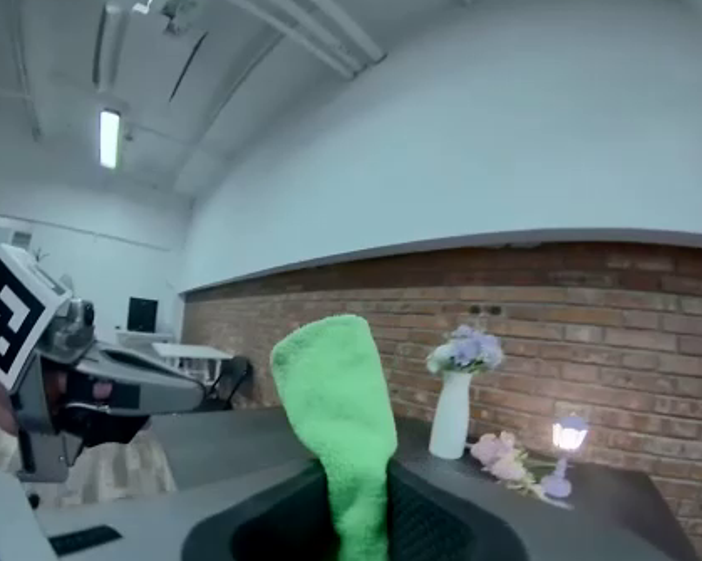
Operator: What distance separates the cloth at pixel (340, 412) from the camera? Use centimetres. Round it. Reply in plain English.
Robot: Measured from the camera, the cloth at pixel (340, 412) is 9 centimetres away.
Operator: I want to know how far pixel (384, 359) is from the camera. Use centimetres. Round it. Reply in plain English.
Robot: The depth of pixel (384, 359) is 103 centimetres.
Operator: How far is pixel (349, 275) from me, looking through this camera? Use centimetres. Round it. Reply in plain English.
Robot: Pixel (349, 275) appears at a camera distance of 131 centimetres.
Operator: Given pixel (335, 404) and pixel (210, 437), return the one closer to the camera. Reply in plain English.
Robot: Between pixel (335, 404) and pixel (210, 437), the one closer to the camera is pixel (335, 404).
